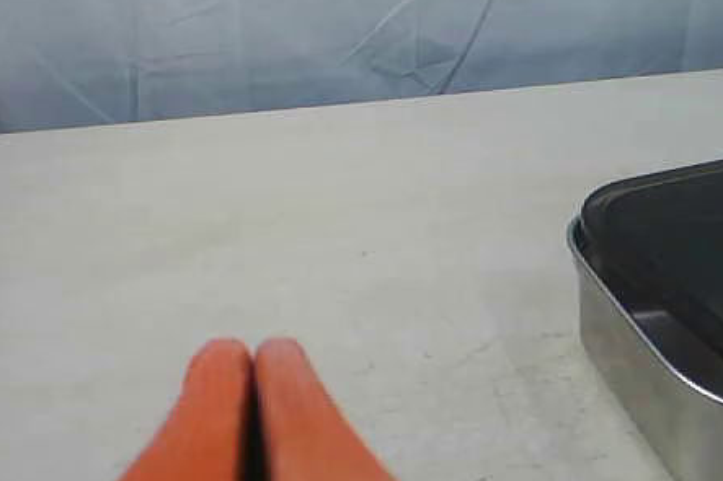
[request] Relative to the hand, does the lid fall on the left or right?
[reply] Right
